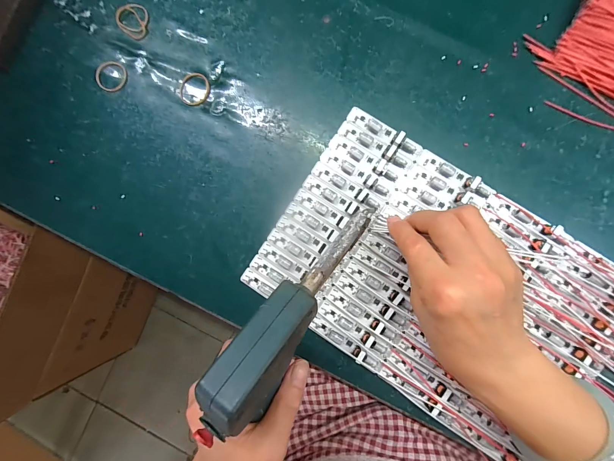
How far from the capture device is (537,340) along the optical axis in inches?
9.76

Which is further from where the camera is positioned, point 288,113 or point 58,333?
point 58,333

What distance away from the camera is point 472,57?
0.262 metres

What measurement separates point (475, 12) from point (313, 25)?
0.481 feet

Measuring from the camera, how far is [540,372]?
19.3cm

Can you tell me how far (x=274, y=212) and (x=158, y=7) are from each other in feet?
0.775

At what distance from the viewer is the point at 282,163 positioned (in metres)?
0.276

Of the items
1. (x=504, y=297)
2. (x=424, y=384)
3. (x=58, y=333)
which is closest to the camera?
(x=504, y=297)

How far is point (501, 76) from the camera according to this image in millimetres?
260

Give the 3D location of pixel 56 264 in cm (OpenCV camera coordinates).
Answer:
(-50.5, 6.9, 58.7)

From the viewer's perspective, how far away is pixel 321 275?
200mm

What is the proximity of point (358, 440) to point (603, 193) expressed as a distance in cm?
33.3

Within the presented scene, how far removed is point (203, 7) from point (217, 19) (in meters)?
0.019

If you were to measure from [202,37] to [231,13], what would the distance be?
0.119 ft

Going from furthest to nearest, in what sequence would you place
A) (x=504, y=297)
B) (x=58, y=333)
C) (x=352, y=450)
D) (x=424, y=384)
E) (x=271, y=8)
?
1. (x=58, y=333)
2. (x=352, y=450)
3. (x=271, y=8)
4. (x=424, y=384)
5. (x=504, y=297)

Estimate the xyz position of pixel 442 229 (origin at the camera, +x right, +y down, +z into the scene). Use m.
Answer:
(0.092, -0.001, 0.199)

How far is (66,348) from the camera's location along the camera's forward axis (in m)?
0.734

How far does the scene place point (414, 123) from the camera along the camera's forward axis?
269mm

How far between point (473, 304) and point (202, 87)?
0.959ft

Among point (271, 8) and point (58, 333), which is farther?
point (58, 333)

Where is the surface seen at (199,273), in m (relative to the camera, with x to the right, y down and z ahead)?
(-0.103, 0.041, 0.279)

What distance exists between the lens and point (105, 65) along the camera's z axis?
0.964 ft

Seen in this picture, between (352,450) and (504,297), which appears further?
(352,450)
